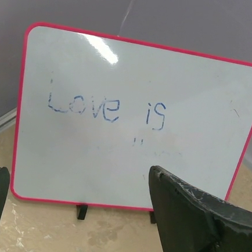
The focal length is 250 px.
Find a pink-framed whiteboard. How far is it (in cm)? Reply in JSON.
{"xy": [143, 116], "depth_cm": 41.6}
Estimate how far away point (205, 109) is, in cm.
42.4
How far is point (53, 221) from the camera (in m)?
0.458
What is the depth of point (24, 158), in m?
0.420
